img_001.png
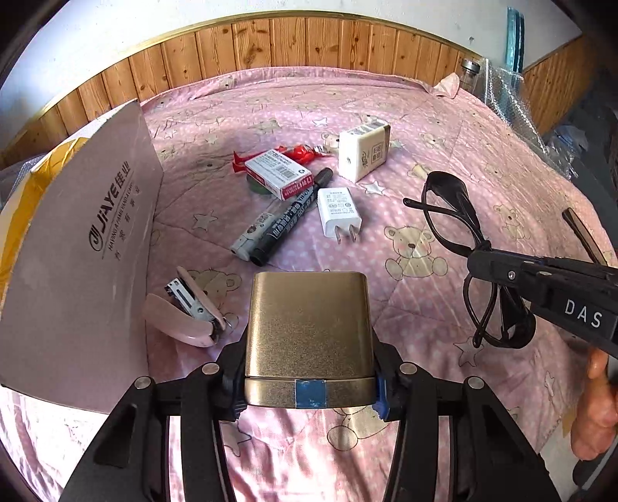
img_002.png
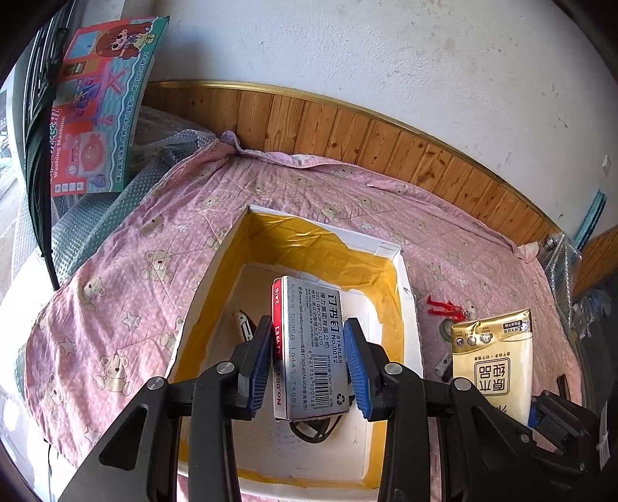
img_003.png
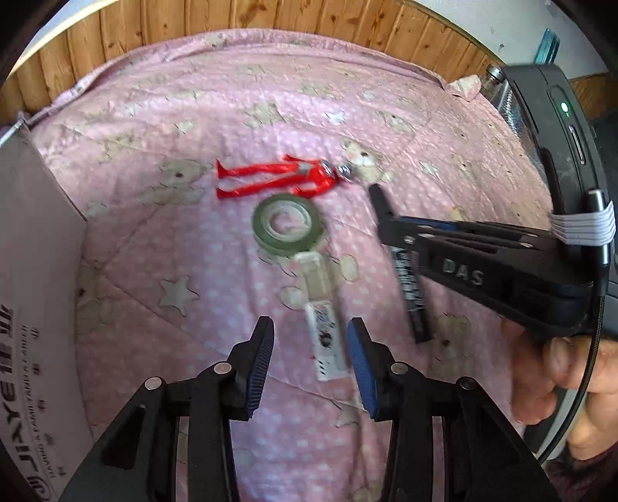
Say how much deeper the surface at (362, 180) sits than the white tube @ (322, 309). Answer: 57 millimeters
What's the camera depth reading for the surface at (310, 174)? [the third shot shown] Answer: 181 millimeters
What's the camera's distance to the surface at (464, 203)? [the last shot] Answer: 228 millimeters
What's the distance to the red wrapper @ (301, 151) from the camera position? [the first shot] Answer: 263 millimeters
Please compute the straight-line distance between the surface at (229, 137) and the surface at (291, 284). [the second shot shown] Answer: 646 millimeters
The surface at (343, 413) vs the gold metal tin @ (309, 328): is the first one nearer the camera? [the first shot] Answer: no
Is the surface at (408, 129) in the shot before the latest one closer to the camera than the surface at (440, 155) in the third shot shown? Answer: no
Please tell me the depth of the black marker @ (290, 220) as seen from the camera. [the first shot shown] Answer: 200 millimeters
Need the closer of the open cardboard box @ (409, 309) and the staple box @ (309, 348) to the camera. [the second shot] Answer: the staple box
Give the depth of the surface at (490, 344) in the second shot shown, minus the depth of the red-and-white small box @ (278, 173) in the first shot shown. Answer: -116 millimeters
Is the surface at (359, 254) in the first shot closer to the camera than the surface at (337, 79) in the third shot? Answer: yes
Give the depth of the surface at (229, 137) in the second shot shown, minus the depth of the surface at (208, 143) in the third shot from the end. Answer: 285 millimeters
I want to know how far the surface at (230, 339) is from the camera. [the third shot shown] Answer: 129 millimeters
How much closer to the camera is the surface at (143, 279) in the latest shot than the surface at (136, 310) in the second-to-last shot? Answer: 141 millimeters
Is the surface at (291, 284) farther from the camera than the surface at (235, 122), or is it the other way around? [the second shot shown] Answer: the surface at (235, 122)
